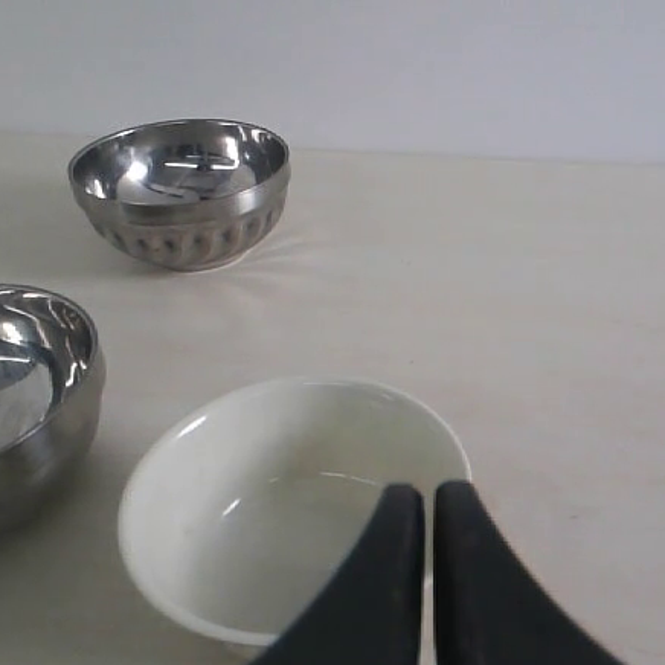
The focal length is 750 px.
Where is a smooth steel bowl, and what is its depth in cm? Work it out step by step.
Location: (11, 397)
Edges: (28, 285), (28, 519)
Span in pixels = 519 - 285 = 234 px
Physical span: about 10.8 cm
Depth = focal length * physical span / span in pixels = 750 * 10.8 / 234 = 34.6 cm
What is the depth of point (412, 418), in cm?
32.2
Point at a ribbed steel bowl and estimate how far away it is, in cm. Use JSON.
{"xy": [183, 189], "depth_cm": 53.3}
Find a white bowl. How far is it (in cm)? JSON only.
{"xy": [293, 505], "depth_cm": 34.4}
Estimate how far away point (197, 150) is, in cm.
54.3
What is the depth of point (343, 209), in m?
0.586
